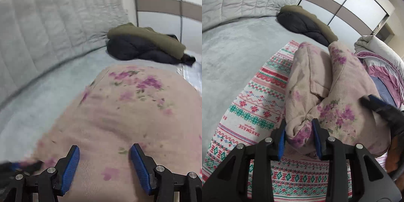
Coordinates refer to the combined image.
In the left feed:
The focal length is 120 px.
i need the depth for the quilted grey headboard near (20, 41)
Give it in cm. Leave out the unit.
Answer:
42.2
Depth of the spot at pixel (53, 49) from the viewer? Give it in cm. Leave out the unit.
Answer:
57.7
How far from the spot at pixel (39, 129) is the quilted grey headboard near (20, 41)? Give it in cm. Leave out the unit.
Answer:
46.0
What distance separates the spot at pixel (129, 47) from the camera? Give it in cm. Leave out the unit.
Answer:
63.7
